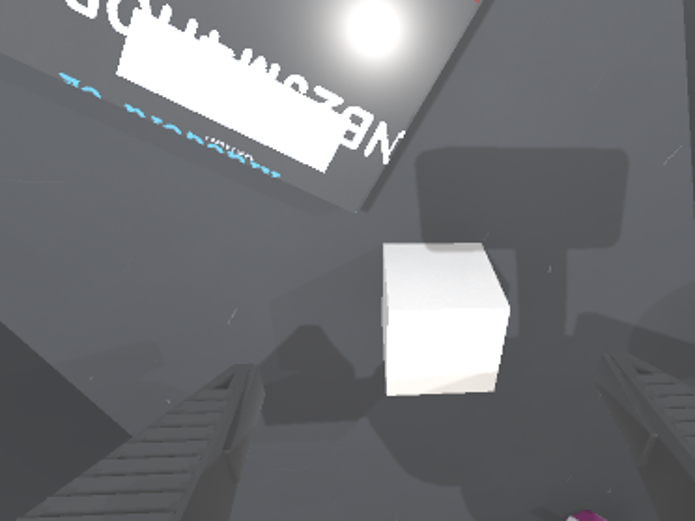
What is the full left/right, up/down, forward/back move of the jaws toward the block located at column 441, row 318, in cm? right by 0.3, up by 1.3, forward by 0.6
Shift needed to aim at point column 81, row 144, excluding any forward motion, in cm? left by 9.5, up by 5.3
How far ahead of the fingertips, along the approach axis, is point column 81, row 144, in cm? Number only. 3.5
